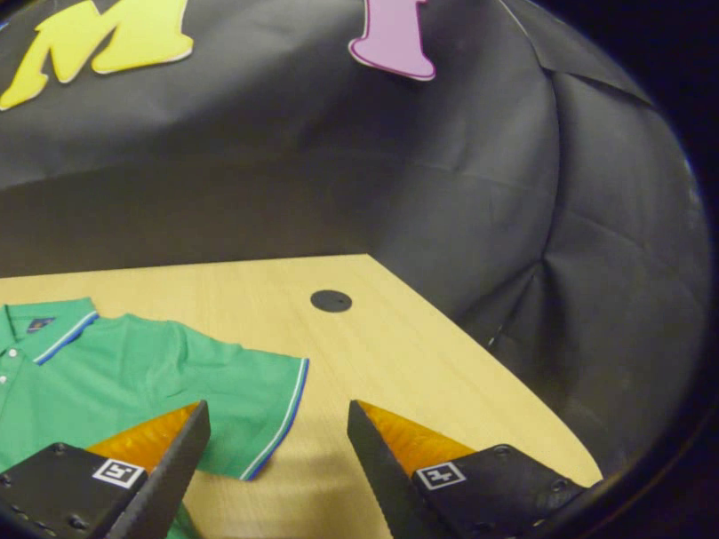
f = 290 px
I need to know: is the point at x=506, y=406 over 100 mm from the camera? Yes
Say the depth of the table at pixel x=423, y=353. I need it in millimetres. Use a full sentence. Looking through the camera, the table at pixel x=423, y=353 is about 303 mm away.
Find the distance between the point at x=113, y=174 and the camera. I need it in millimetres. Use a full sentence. The camera sees the point at x=113, y=174 at a depth of 241 mm.
